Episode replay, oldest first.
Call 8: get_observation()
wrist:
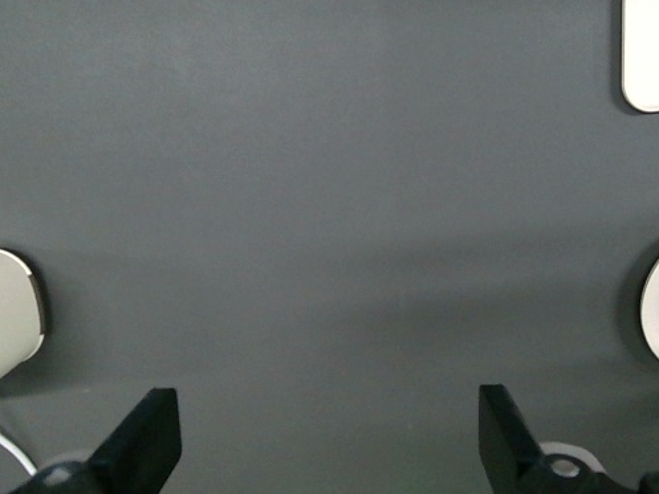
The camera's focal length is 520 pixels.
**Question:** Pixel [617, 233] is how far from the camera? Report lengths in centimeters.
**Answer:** approx. 59.0 cm

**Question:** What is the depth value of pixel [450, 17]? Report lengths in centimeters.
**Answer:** approx. 53.1 cm

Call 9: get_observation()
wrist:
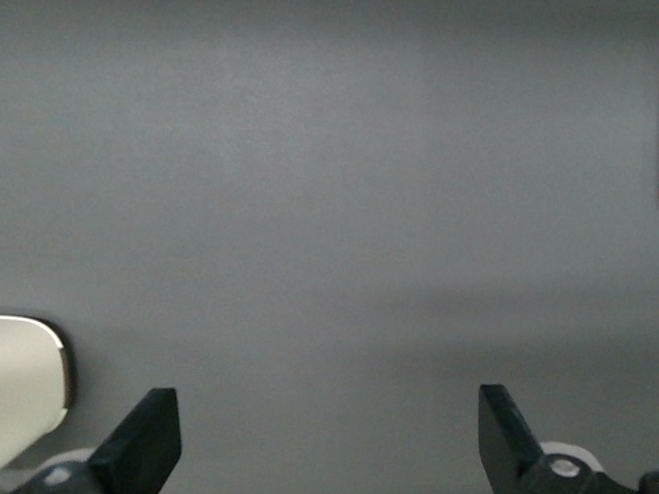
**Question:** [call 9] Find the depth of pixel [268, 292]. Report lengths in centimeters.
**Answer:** approx. 57.6 cm

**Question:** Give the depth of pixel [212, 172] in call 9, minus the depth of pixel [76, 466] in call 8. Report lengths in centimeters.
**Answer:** 44.9 cm

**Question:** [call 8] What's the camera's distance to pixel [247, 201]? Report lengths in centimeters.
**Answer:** approx. 57.7 cm

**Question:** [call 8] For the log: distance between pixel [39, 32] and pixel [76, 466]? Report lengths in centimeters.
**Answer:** approx. 55.4 cm

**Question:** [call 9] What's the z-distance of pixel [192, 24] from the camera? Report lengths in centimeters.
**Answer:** approx. 54.2 cm

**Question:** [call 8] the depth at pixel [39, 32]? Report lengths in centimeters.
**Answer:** approx. 53.3 cm

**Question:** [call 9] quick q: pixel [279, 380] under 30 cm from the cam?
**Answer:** nope

